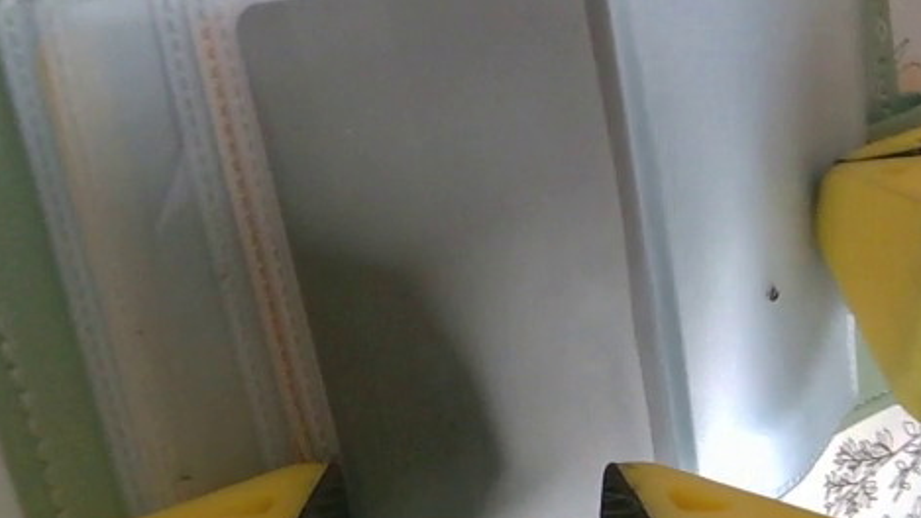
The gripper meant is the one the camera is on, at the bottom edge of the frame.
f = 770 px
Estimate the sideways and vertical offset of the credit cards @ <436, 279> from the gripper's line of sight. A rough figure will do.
left by 1cm, then up by 2cm
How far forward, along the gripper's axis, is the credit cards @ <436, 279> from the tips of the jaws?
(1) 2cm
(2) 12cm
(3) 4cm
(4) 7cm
(1)
